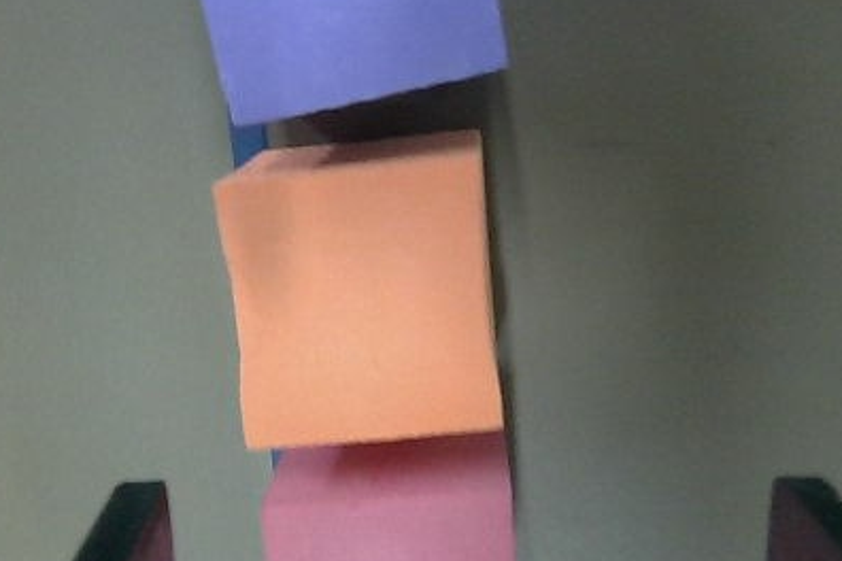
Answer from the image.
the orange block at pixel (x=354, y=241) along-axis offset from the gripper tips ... 5.5 cm
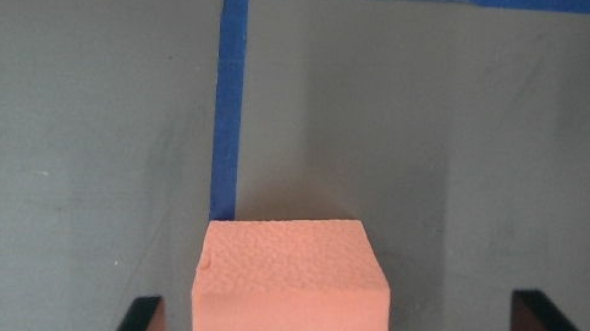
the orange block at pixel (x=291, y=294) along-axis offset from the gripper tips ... 0.6 cm
